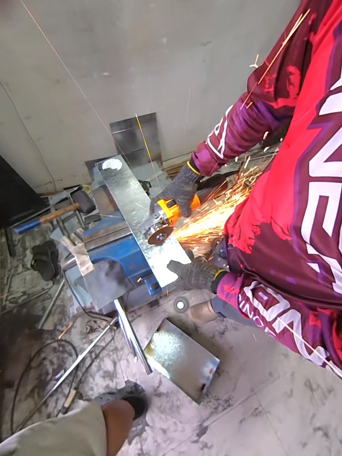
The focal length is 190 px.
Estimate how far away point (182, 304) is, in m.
1.176
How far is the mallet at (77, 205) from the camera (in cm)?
80.8
